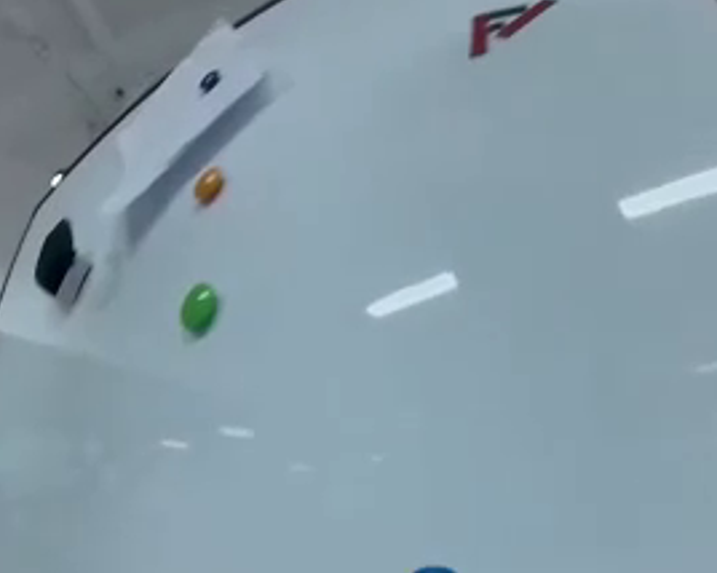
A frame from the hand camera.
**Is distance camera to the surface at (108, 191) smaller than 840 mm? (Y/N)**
Y

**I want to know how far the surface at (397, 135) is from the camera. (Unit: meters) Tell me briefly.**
The camera is separated from the surface at (397, 135) by 0.240 m.

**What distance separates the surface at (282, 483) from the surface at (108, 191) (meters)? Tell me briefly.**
The Euclidean distance from the surface at (282, 483) to the surface at (108, 191) measures 0.512 m.

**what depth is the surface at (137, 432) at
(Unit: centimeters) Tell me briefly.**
The depth of the surface at (137, 432) is 24.6 cm.

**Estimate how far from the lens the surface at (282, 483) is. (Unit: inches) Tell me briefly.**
The distance between the lens and the surface at (282, 483) is 6.5 in.

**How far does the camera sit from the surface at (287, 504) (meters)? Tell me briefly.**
Along the camera's viewing axis, the surface at (287, 504) is 0.158 m out.

